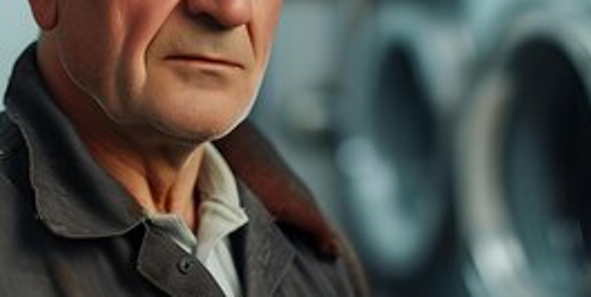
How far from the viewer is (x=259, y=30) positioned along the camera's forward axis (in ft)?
3.53

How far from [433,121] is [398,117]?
0.29 metres

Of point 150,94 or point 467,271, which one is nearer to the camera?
point 150,94

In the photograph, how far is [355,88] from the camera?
129 inches

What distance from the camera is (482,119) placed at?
263 centimetres

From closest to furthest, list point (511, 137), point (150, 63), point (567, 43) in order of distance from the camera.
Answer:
point (150, 63) → point (567, 43) → point (511, 137)

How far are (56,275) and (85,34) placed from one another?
0.60ft

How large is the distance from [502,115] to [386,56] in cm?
58

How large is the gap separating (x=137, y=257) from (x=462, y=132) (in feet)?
5.48

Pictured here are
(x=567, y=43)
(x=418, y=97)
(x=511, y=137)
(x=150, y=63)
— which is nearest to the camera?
(x=150, y=63)

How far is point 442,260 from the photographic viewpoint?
2.89 metres

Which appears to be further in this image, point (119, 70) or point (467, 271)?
point (467, 271)

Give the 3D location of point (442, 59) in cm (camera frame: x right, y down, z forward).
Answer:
(31, -19, 282)

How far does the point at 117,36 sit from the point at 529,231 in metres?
1.73

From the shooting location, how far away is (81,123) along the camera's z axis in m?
1.12

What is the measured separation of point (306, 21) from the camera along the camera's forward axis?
3492 mm

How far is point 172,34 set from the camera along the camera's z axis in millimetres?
1033

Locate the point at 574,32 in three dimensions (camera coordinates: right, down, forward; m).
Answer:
(0.46, -0.19, 2.23)

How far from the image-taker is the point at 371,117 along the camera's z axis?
10.7 ft

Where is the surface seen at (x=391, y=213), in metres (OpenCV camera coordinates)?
(0.23, 0.15, 3.22)

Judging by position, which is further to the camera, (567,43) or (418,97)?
(418,97)

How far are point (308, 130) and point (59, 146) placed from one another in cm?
237

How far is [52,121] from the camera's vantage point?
1091 mm
